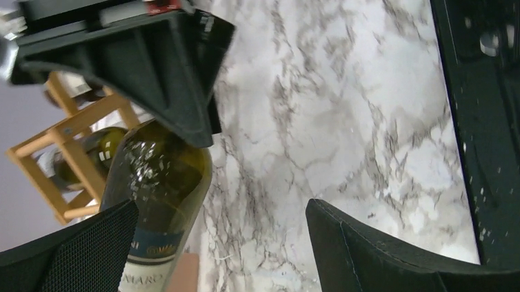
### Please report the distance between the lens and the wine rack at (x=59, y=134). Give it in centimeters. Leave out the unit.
32.5

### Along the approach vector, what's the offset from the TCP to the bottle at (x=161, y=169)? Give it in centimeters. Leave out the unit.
5.5

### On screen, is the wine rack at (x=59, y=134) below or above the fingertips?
above

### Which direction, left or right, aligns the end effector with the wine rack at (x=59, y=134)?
left

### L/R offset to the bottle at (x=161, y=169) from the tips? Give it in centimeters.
left: 4.5

